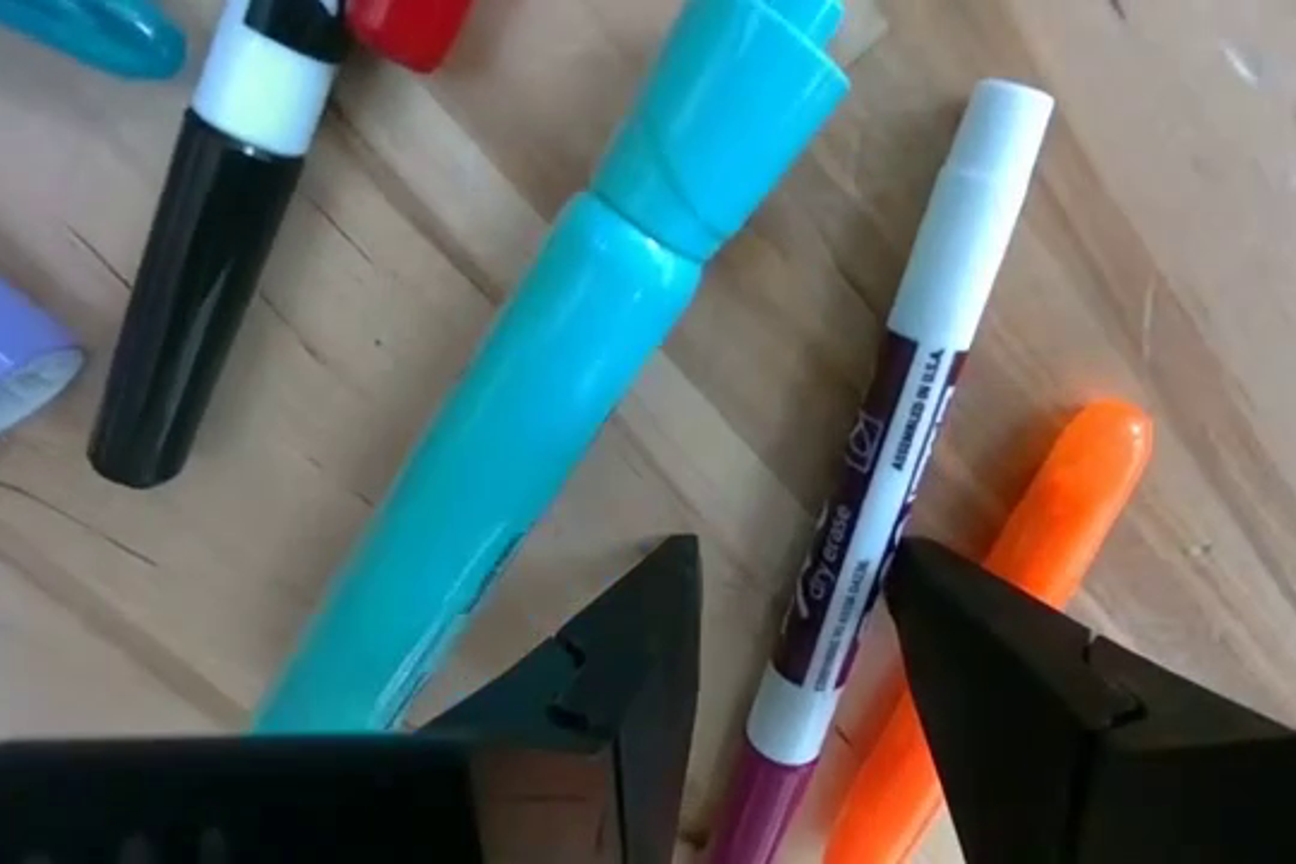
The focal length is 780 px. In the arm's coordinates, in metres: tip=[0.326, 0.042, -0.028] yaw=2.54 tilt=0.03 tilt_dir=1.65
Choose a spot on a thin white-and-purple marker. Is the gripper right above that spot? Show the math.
Thin white-and-purple marker: at (896, 411)
Going straight down, the gripper lands at: (809, 568)
Gap right in the picture ≈ 0.007 m
Gap up in the picture ≈ 0.029 m
Picture right, in the arm's axes = (cos(yaw), sin(yaw)) = (cos(2.54), sin(2.54)) = (-0.824, 0.566)
Picture up, in the arm's axes = (-sin(yaw), cos(yaw)) = (-0.566, -0.824)
Move = gap right × picture right + gap up × picture up = 0.007 × (-0.824, 0.566) + 0.029 × (-0.566, -0.824) = (-0.022, -0.020) m
Goal = tip + move = (0.326, 0.042) + (-0.022, -0.020) = (0.304, 0.022) m
Distance to move = √((-0.022)² + (-0.020)²) = 0.030 m
Lined up (within 0.02 m)? 0.030 ≥ 0.02, so no
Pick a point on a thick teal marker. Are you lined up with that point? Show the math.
Thick teal marker: at (562, 361)
Going straight down, the gripper lands at: (809, 568)
Gap right in the picture ≈ -0.028 m
Gap up in the picture ≈ 0.037 m
Picture right, in the arm's axes = (cos(yaw), sin(yaw)) = (cos(2.54), sin(2.54)) = (-0.824, 0.566)
Picture up, in the arm's axes = (-sin(yaw), cos(yaw)) = (-0.566, -0.824)
Move = gap right × picture right + gap up × picture up = -0.028 × (-0.824, 0.566) + 0.037 × (-0.566, -0.824) = (0.002, -0.046) m
Goal = tip + move = (0.326, 0.042) + (0.002, -0.046) = (0.328, -0.004) m
Distance to move = √(0.002² + (-0.046)²) = 0.046 m
Lined up (within 0.02 m)? 0.046 ≥ 0.02, so no
